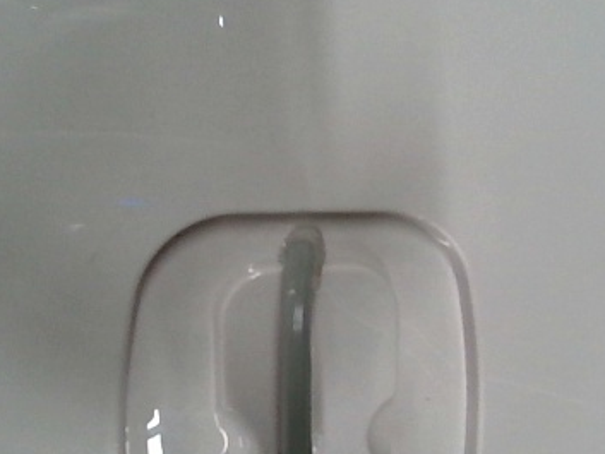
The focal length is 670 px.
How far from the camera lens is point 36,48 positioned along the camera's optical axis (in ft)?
0.53

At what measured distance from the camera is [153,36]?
0.16 m

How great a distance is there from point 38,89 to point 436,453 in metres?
0.14

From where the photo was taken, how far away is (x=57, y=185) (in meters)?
0.16

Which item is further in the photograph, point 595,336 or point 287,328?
point 595,336

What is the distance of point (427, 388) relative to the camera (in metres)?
0.18

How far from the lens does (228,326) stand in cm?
17.0

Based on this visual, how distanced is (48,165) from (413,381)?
4.27 inches

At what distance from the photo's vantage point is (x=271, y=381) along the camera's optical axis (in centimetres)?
17.1

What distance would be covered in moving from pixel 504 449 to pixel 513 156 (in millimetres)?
83

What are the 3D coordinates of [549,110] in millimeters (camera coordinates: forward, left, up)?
(179, -67, 32)

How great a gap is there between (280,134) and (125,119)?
0.04 metres

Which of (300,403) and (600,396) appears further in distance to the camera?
(600,396)

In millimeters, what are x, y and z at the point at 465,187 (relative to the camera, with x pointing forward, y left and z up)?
(176, -44, 10)

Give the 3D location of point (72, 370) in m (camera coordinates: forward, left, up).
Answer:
(0.167, 0.057, -0.036)

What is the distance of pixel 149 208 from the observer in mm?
167

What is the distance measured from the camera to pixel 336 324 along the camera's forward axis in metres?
0.17

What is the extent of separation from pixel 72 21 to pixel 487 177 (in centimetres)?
11.0

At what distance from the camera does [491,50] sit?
6.92 inches

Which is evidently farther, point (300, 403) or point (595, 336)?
point (595, 336)

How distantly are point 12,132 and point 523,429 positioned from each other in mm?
155
